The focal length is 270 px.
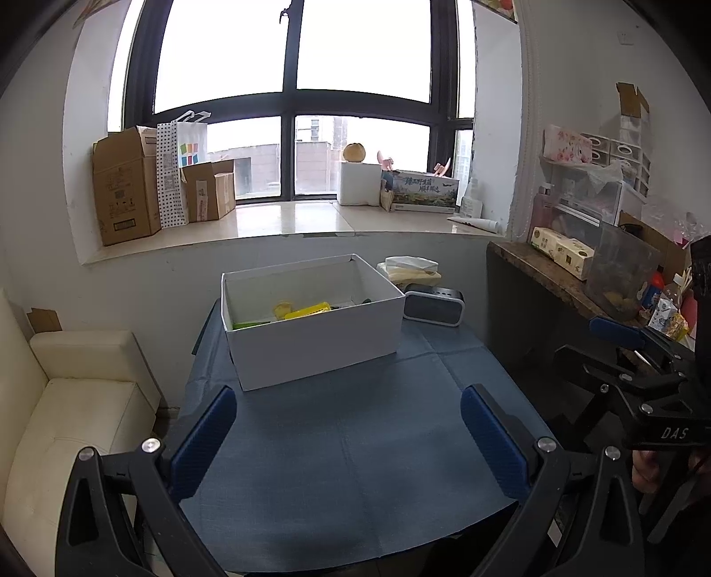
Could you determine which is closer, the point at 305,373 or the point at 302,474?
the point at 302,474

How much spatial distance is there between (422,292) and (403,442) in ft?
1.066

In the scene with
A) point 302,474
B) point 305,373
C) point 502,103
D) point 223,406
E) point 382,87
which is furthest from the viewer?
point 382,87

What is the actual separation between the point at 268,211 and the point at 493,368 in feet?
2.925

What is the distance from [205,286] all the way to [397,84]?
1189 millimetres

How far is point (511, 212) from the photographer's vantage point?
78.3cm

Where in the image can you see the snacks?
[302, 311]

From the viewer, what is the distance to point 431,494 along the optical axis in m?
0.267

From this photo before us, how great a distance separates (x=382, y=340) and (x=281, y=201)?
0.918 meters

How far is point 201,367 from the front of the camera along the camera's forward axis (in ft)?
1.427

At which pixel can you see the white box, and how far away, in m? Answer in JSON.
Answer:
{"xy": [311, 350], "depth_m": 0.410}

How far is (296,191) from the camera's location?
3.800 feet

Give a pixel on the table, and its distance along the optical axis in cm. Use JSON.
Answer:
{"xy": [355, 466], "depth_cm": 30.4}

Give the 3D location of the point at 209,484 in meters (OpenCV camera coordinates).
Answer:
(-0.176, 0.222, 0.255)

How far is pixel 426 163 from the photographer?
47.34 inches

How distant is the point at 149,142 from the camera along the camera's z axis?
0.592 meters

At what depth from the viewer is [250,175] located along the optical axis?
1071mm

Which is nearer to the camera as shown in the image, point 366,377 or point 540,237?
point 366,377

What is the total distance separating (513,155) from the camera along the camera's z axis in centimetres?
70.1

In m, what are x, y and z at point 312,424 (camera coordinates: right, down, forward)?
(-0.054, 0.165, 0.358)
